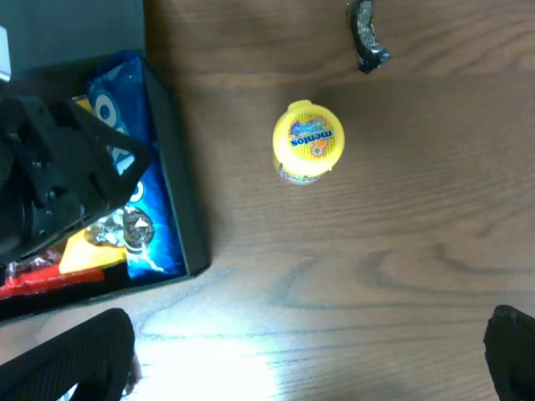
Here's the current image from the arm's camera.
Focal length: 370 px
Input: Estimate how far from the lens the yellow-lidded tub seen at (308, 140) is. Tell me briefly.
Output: Its depth is about 0.283 m.
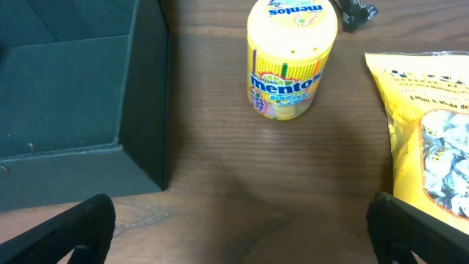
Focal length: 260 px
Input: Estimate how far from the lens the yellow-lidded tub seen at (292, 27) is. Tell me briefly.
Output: Its depth is about 0.150 m.
